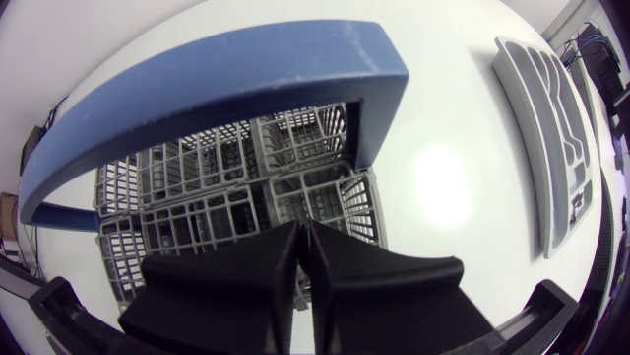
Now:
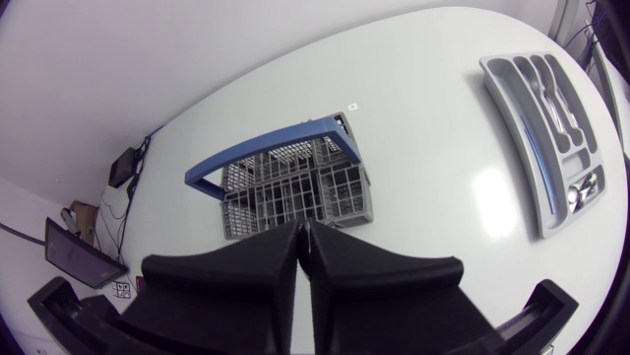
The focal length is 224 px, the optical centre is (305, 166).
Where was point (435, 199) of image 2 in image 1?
[442, 215]
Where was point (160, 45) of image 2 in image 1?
out of view
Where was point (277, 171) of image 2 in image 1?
[178, 180]
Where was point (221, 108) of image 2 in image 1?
[128, 66]
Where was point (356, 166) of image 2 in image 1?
[367, 181]
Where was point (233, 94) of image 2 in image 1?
[146, 46]
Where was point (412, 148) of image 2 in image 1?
[412, 136]
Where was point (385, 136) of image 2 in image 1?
hidden
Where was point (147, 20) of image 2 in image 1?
out of view
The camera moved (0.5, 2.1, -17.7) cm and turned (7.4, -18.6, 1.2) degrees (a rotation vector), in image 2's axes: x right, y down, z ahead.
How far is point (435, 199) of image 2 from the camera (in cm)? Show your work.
In image 1: (442, 215)
Lens distortion: too large to triangulate
Estimated depth: about 32.6 cm
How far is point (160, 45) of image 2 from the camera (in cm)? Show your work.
In image 1: out of view, so can't triangulate
Estimated depth: about 46.1 cm
